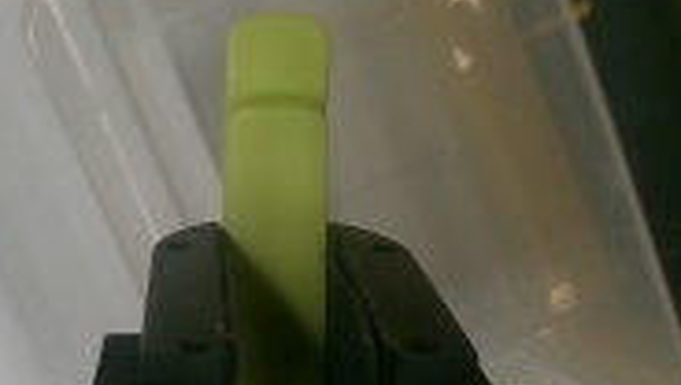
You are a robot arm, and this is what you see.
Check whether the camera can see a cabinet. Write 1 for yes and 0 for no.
0

How far is the pale green strip from where the picture was taken (m)? Tell me briefly.
Depth: 0.094 m.

